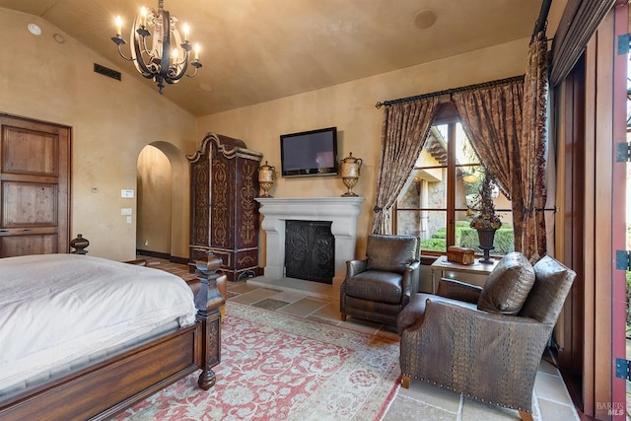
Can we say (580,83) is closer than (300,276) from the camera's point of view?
Yes

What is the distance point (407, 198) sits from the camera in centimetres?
419

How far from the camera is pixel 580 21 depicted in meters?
1.79

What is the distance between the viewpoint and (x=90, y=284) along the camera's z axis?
162cm

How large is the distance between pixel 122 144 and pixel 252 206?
8.06 ft

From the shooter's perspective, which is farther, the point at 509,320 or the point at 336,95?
the point at 336,95

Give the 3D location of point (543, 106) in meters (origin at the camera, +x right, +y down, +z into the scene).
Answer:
(1.88, -0.85, 2.46)

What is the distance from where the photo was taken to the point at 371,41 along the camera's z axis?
361cm

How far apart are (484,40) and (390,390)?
3.71 m

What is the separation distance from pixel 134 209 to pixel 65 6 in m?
3.03

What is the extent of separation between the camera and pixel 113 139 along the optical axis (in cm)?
503

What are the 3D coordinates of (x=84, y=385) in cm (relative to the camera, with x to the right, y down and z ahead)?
(-109, 83, 141)

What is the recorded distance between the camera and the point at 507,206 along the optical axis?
3418mm

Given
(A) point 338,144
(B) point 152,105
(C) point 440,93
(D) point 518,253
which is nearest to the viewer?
(D) point 518,253

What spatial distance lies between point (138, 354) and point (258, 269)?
3688 millimetres

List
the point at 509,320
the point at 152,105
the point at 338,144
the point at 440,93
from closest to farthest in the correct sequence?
the point at 509,320 → the point at 440,93 → the point at 338,144 → the point at 152,105

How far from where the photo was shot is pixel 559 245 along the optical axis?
7.91 ft

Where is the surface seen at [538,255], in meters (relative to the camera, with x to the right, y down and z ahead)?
(1.87, 0.38, 2.51)

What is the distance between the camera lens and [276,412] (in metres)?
1.81

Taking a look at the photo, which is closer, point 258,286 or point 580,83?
point 580,83

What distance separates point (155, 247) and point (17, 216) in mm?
3006

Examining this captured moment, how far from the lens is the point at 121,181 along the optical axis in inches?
203

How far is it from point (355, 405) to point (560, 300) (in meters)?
1.34
